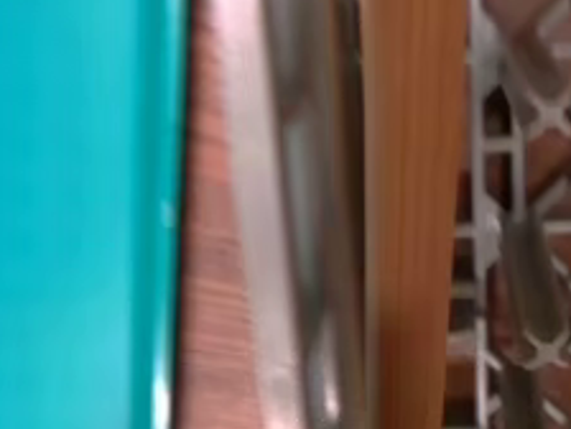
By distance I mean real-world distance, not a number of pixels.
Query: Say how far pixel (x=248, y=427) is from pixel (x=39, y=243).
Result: About 9.7 centimetres.
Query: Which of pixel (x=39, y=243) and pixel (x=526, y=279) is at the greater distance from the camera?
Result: Pixel (x=39, y=243) is more distant.
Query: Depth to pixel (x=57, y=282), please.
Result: 29.5 centimetres from the camera.
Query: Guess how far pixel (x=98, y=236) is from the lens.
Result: Roughly 28.6 centimetres from the viewpoint.
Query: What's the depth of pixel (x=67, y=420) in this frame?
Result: The camera is 31.3 centimetres from pixel (x=67, y=420).
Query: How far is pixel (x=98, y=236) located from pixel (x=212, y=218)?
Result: roughly 4.0 centimetres
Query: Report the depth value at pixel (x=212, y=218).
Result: Roughly 27.7 centimetres.
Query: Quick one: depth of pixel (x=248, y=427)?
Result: It's 30.3 centimetres away.
